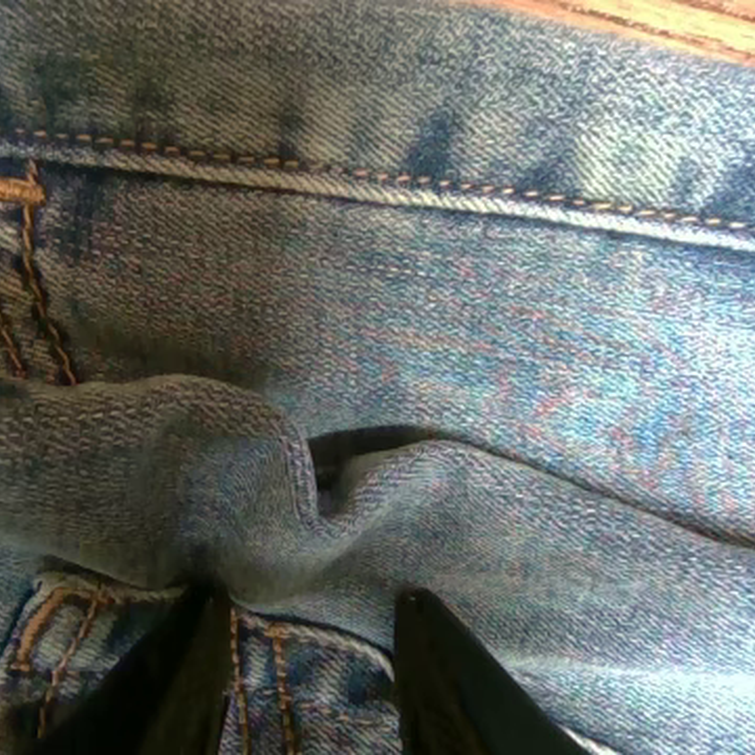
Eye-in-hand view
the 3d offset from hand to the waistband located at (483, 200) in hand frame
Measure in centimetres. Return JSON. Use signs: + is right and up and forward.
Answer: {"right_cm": 2.1, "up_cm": 5.6, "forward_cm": 1.1}
